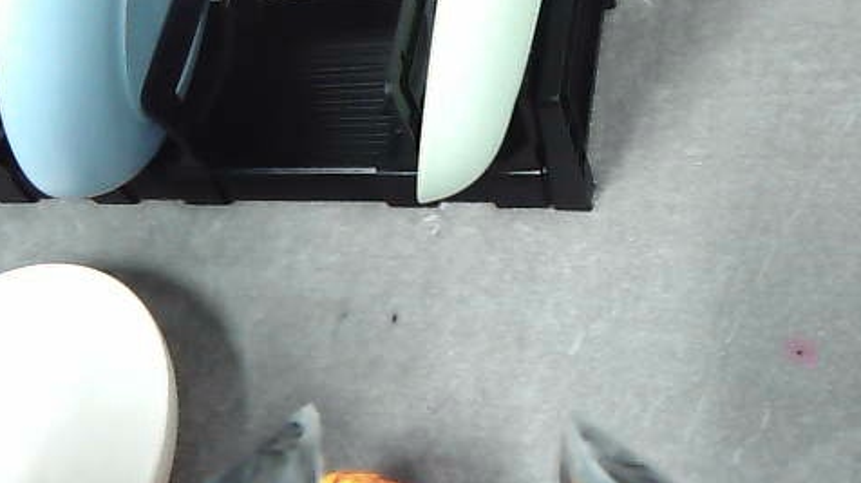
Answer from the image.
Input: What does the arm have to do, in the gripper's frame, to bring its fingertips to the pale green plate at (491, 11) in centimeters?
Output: 1.4 right, 6.1 up, 11.3 forward
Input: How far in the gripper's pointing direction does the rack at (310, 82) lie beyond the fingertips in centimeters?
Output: 30.5
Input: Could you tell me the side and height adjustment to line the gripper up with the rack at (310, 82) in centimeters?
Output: 6.5 left, 1.6 up
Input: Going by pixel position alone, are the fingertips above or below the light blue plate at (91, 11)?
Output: below
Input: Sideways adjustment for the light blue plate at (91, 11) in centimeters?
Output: 11.7 left
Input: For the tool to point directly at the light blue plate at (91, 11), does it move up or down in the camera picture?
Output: up
